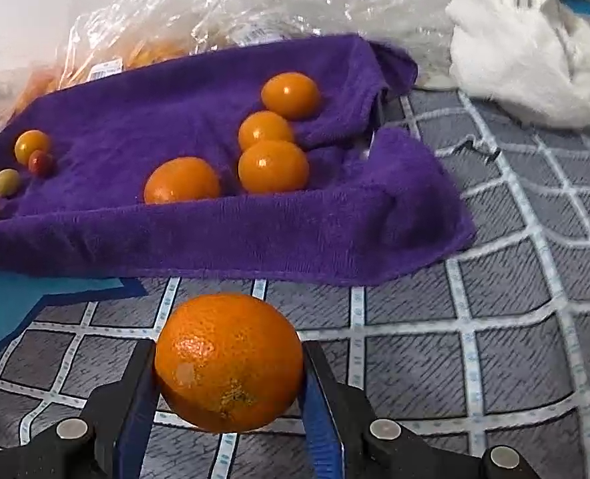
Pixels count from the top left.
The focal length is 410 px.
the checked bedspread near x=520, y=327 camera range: 139 mm
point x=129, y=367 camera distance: 94 mm
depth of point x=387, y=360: 143 mm
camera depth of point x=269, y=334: 105 mm
